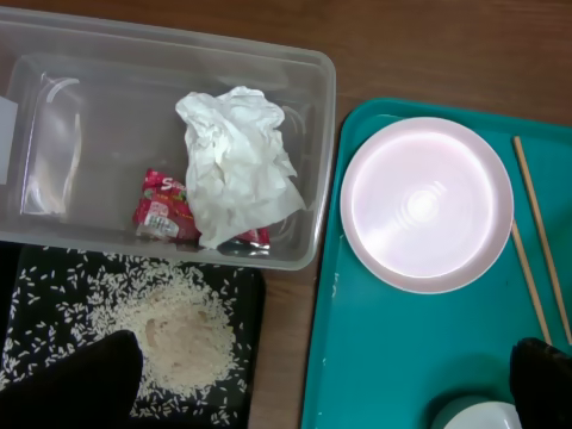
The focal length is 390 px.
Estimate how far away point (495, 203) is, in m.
0.423
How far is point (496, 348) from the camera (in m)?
0.423
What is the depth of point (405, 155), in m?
0.425
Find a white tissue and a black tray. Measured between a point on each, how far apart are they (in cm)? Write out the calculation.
White tissue: at (237, 155), depth ≈ 37.4 cm
Black tray: at (17, 297), depth ≈ 39.1 cm
Gap across the image ≈ 27.0 cm
Depth gap = 39.1 - 37.4 = 1.7 cm
Distance = √(gap across the image² + depth gap²) = √(27.0² + 1.7²) = 27.1 cm
